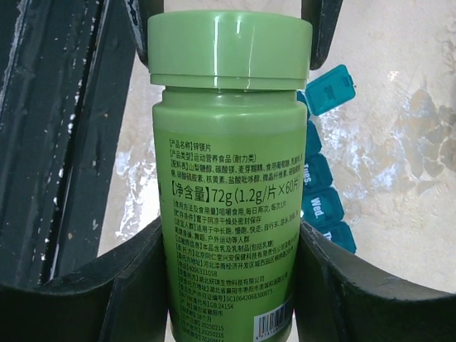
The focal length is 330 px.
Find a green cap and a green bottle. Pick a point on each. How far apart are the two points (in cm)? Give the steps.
Green cap: at (232, 49), depth ≈ 8.1 cm
Green bottle: at (229, 117), depth ≈ 8.5 cm
Gap across the image ≈ 1.6 cm
Depth gap = 8.5 - 8.1 = 0.4 cm
Total distance = √(gap across the image² + depth gap²) = √(1.6² + 0.4²) = 1.6 cm
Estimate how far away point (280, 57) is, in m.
0.09
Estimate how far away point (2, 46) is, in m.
0.28
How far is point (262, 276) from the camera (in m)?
0.10
